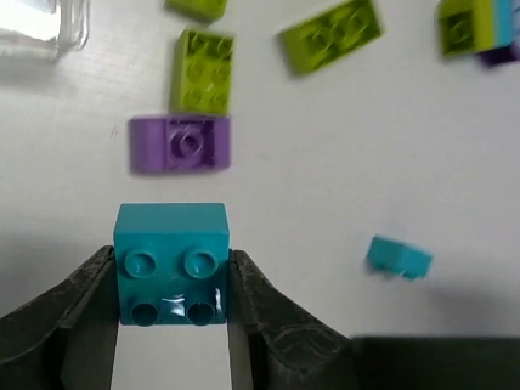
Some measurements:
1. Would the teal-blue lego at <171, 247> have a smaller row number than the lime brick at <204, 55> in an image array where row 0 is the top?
no
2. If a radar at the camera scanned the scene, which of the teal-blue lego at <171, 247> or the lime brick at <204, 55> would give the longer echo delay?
the lime brick
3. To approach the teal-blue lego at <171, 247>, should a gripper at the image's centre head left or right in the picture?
left
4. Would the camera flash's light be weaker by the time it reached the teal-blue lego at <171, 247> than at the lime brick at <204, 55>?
no
